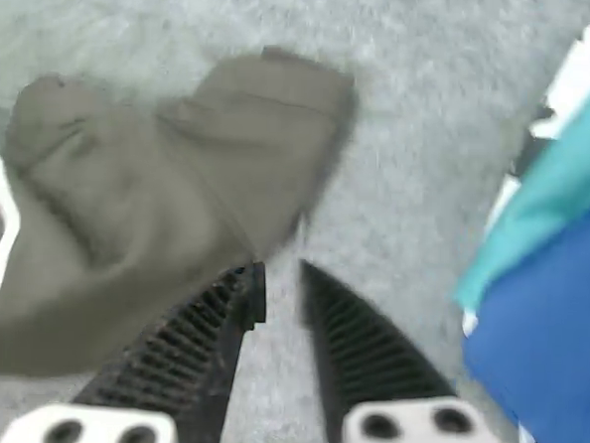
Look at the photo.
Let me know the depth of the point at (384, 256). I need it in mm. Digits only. 229
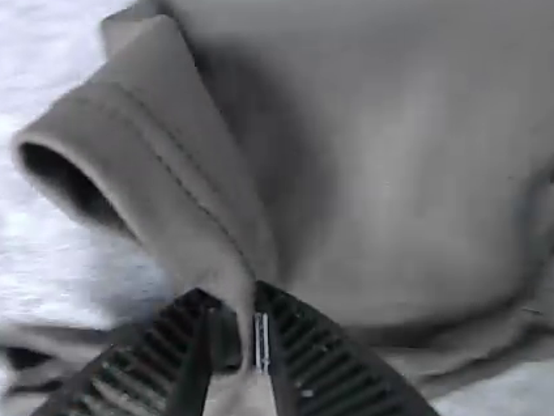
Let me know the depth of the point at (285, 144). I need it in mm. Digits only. 174
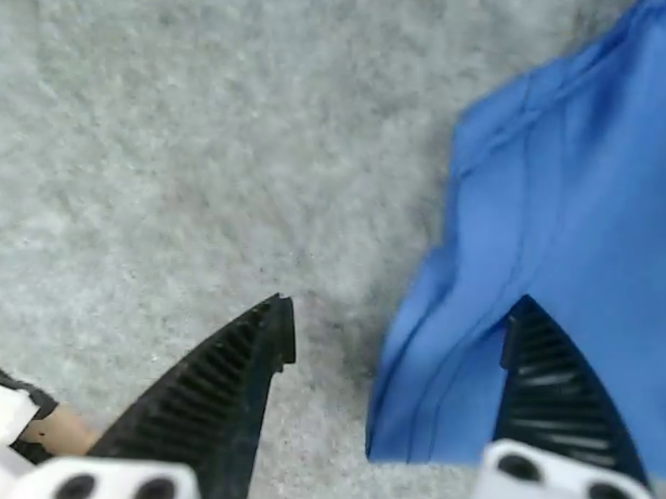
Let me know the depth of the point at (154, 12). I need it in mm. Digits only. 98
